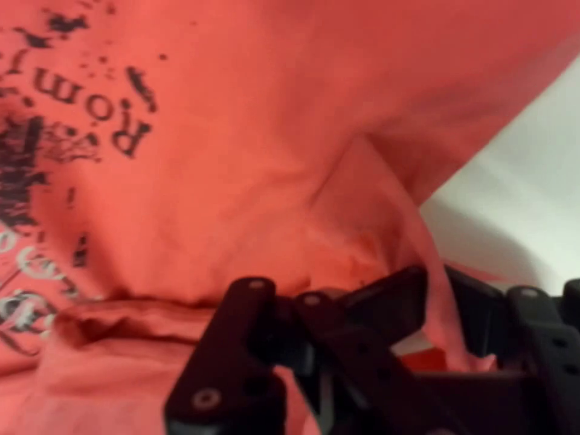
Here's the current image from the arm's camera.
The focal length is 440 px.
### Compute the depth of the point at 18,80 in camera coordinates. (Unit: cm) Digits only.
18.2

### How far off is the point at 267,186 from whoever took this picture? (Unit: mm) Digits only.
191

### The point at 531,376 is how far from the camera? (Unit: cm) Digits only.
8.4

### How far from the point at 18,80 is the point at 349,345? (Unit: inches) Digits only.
6.6

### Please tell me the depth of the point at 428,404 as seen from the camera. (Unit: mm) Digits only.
75

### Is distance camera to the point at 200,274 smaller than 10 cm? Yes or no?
No

